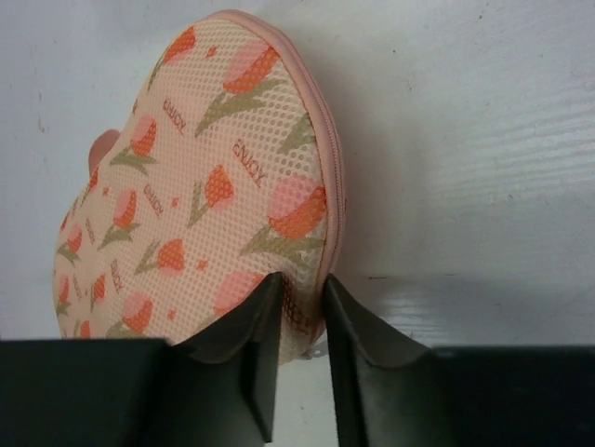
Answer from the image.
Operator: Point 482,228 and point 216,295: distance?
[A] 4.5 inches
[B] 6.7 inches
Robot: A
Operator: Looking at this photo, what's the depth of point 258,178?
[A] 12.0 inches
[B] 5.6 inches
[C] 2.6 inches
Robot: B
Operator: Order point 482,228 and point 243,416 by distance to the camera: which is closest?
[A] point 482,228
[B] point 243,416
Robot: B
